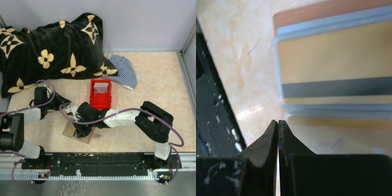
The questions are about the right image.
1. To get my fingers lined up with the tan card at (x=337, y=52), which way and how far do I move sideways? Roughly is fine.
43mm right.
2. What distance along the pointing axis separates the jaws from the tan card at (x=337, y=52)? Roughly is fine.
28mm.
